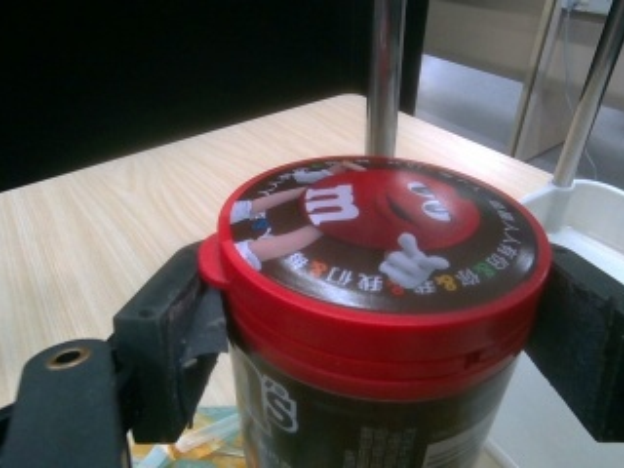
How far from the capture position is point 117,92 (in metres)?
0.742

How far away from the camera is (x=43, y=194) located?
43.8 cm

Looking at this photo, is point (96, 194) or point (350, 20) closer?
point (96, 194)

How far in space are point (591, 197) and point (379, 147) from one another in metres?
0.206

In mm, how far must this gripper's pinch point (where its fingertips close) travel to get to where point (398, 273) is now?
44

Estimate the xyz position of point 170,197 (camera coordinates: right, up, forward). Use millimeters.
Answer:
(-138, 35, 422)

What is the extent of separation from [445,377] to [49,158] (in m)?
0.819

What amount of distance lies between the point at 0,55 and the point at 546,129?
166.4cm

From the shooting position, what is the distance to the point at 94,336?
0.948 feet

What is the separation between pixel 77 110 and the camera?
716 millimetres

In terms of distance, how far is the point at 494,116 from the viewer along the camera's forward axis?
6.471 ft

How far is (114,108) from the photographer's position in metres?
0.750

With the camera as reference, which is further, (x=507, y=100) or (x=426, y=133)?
(x=507, y=100)

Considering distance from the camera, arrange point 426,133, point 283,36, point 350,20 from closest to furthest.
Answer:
point 426,133, point 283,36, point 350,20

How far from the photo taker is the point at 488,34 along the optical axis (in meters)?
1.526

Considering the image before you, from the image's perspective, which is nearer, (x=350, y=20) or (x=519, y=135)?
(x=350, y=20)

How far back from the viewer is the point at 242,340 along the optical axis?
0.074m

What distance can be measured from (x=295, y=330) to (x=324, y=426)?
0.77 inches

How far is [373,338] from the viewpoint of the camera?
2.36 inches

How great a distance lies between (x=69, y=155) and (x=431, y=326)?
82.0 cm

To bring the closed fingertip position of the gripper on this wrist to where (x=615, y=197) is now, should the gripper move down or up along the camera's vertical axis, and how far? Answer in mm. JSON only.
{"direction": "up", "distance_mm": 31}

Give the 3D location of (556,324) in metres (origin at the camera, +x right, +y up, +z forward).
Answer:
(0.046, -0.017, 0.078)

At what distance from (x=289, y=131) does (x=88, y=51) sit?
39.7 cm

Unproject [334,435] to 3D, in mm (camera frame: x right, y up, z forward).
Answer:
(4, -34, 71)

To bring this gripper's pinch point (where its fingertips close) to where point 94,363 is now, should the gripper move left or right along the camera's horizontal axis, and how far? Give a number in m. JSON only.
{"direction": "left", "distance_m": 0.045}

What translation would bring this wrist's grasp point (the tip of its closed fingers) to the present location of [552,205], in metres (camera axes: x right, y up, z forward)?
(0.154, 0.026, 0.175)

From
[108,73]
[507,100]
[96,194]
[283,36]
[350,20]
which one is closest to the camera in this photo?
[96,194]
